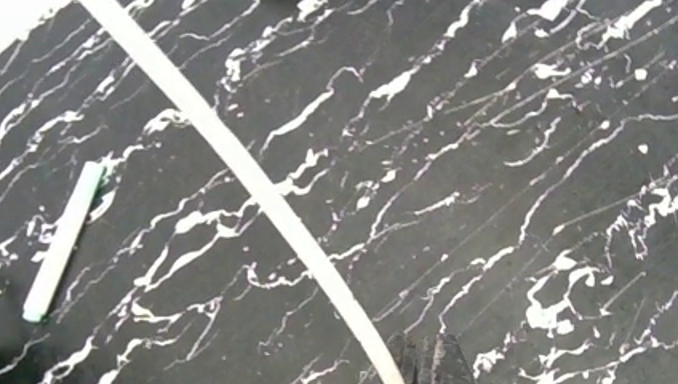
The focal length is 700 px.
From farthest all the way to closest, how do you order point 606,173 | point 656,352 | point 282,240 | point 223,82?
point 223,82
point 282,240
point 606,173
point 656,352

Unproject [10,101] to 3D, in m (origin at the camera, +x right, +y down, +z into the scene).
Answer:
(-0.285, -0.077, 0.677)

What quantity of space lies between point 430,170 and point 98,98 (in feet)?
1.07

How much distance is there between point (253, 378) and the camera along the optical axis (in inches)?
15.47

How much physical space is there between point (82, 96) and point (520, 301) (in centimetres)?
43.5

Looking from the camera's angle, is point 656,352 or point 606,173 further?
point 606,173

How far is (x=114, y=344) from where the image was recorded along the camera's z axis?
0.46 metres

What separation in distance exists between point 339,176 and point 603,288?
0.18 m

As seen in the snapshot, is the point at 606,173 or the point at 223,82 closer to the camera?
the point at 606,173

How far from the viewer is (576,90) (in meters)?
0.38

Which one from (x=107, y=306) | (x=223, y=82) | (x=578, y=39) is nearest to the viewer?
(x=578, y=39)

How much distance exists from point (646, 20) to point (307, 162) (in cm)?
22.2

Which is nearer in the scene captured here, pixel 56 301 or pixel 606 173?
pixel 606 173

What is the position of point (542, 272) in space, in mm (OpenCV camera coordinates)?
(103, 40, 337)

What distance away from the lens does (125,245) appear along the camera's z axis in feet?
1.65

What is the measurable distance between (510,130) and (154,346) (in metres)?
0.25

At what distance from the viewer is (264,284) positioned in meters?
0.42

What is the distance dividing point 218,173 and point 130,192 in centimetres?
7.7

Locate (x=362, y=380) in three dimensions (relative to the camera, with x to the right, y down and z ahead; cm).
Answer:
(1.2, 9.8, 35.7)

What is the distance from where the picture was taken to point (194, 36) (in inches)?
23.24

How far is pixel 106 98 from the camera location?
1.992 ft

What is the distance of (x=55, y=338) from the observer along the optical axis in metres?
0.49

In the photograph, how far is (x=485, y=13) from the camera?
0.45m
